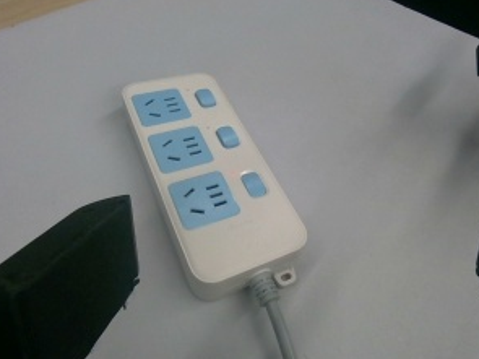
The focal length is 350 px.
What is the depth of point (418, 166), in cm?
29.9
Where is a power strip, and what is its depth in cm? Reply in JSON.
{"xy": [237, 228], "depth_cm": 20.0}
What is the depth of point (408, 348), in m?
0.205
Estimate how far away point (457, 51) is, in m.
0.434
